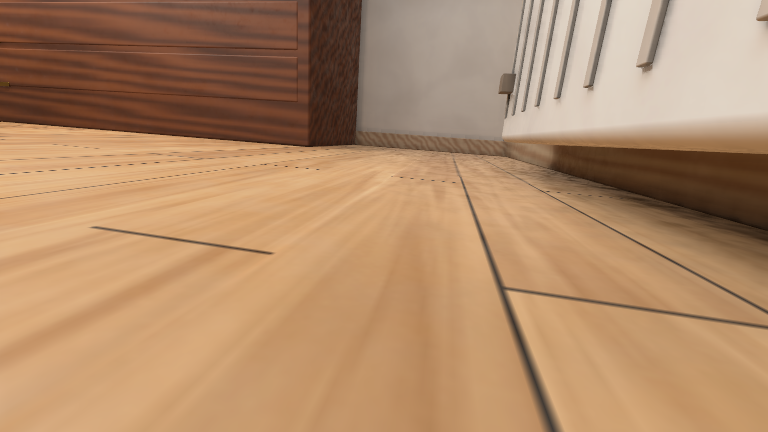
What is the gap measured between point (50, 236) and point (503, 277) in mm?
266

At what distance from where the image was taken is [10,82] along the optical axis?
5.145 feet

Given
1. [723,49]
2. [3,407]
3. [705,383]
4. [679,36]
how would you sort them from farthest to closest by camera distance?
[679,36]
[723,49]
[705,383]
[3,407]

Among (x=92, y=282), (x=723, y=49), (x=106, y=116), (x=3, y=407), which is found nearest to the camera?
(x=3, y=407)

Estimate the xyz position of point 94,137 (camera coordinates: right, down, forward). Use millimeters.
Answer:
(-942, -255, 1006)

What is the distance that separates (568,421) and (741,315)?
0.456 ft

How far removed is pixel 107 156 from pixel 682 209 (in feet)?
3.091

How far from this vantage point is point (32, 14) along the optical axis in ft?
4.766

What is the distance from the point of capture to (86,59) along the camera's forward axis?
1453 mm

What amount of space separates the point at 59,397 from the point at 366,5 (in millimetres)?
2167

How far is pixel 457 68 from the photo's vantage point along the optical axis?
1.807 meters

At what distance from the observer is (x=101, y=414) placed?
3.03 inches

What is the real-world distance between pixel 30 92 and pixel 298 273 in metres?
2.330

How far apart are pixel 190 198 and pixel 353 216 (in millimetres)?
162

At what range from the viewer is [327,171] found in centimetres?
57.7

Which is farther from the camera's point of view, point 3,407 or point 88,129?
point 88,129

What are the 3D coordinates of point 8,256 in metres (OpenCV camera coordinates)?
(-0.189, 0.020, 0.155)

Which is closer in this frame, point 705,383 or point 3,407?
point 3,407

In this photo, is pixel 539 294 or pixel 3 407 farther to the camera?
pixel 539 294

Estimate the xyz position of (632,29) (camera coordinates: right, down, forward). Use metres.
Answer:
(0.253, -0.190, 0.315)

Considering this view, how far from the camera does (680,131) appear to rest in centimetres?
23.7

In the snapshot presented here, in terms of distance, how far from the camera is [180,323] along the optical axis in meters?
0.114

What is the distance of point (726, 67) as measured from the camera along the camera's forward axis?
7.89 inches
